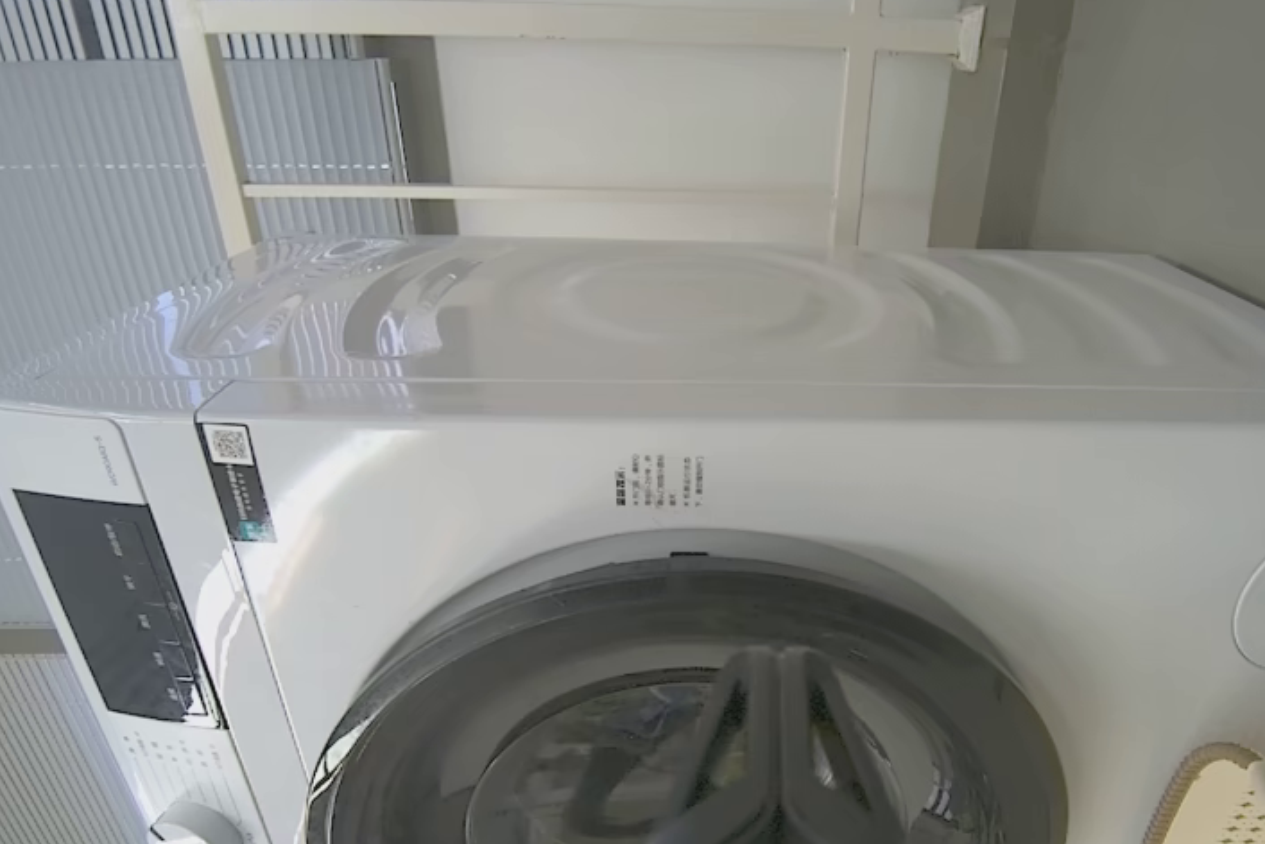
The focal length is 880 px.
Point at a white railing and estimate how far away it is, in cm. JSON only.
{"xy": [860, 33], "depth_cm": 111.9}
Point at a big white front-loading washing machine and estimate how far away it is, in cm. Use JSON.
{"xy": [430, 484], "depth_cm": 44.2}
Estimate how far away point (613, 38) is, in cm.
112.2
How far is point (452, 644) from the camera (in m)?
0.443
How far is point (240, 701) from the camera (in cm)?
50.2
